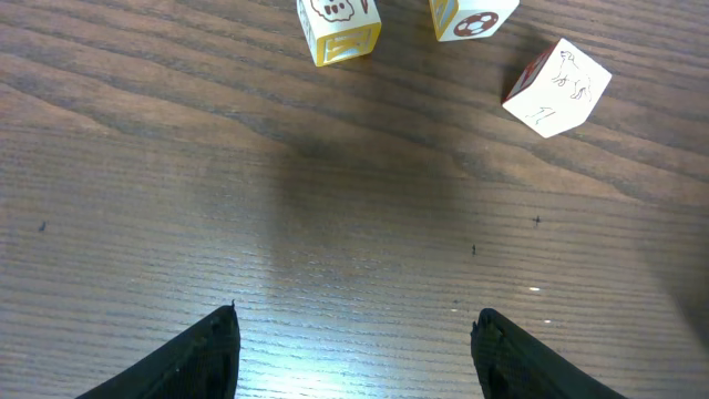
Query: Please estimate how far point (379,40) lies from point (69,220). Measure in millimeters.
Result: roughly 170 mm
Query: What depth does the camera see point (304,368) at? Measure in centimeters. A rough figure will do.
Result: The camera is 17 cm from point (304,368).
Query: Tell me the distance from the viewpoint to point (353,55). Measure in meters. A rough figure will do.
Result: Estimated at 0.18 m.
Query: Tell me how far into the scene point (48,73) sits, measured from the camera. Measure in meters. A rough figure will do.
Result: Around 0.16 m.
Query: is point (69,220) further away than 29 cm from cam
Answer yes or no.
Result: No.
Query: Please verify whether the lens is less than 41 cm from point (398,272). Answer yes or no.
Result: Yes.
